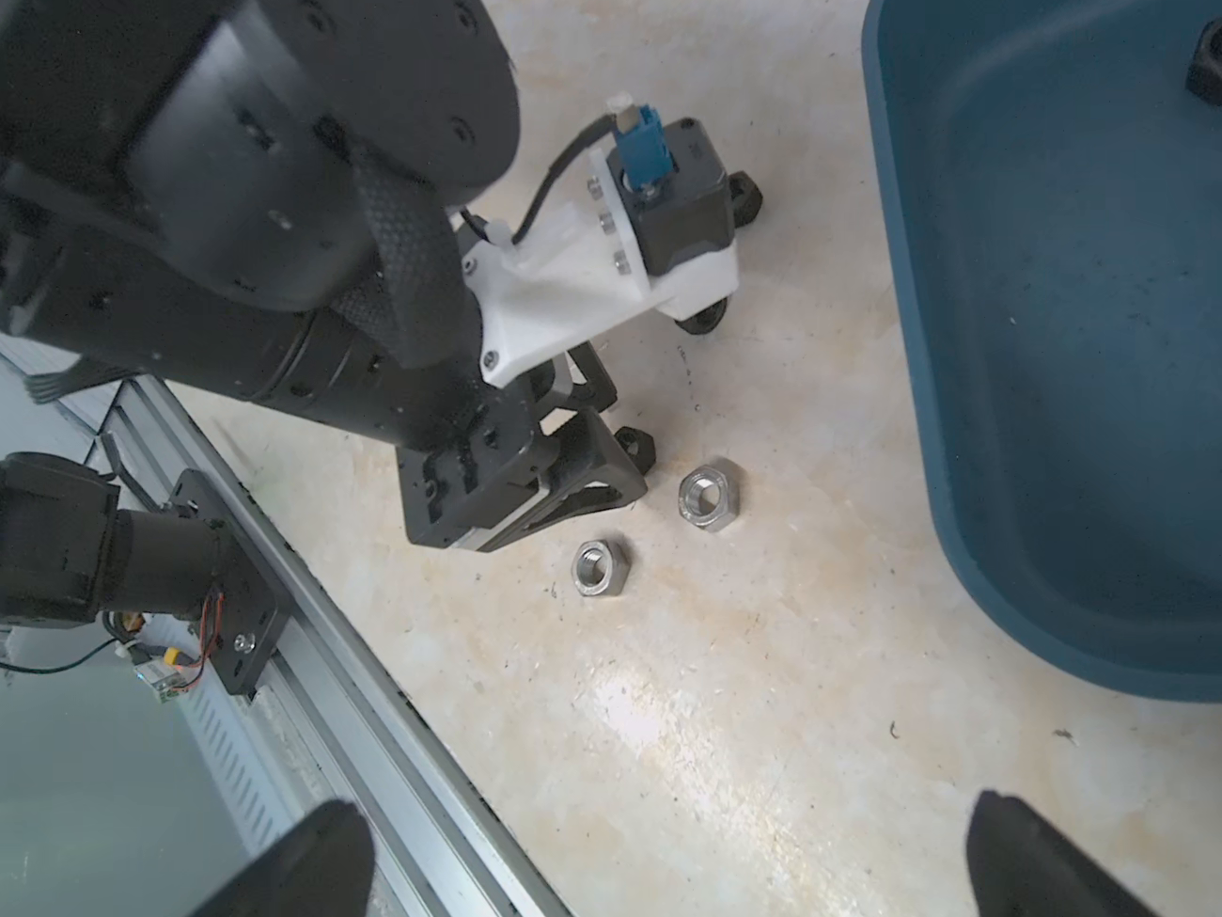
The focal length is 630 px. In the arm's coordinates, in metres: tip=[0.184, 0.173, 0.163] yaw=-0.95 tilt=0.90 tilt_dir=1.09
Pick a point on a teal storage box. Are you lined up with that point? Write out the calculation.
Teal storage box: at (1052, 434)
Going straight down, the gripper lands at: (892, 729)
Offset right in the picture ~ 0.062 m
Offset up in the picture ~ 0.091 m
Picture right, in the arm's axes = (cos(yaw), sin(yaw)) = (cos(-0.95), sin(-0.95)) = (0.582, -0.813)
Picture up, in the arm's axes = (-sin(yaw), cos(yaw)) = (0.813, 0.582)
Move = offset right * picture right + offset up * picture up = 0.062 * (0.582, -0.813) + 0.091 * (0.813, 0.582) = (0.110, 0.003) m
Goal = tip + move = (0.184, 0.173) + (0.110, 0.003) = (0.294, 0.176) m
Distance to move = sqrt(0.110**2 + 0.003**2) = 0.110 m
Lined up (within 0.02 m)? 0.110 >= 0.02, so no
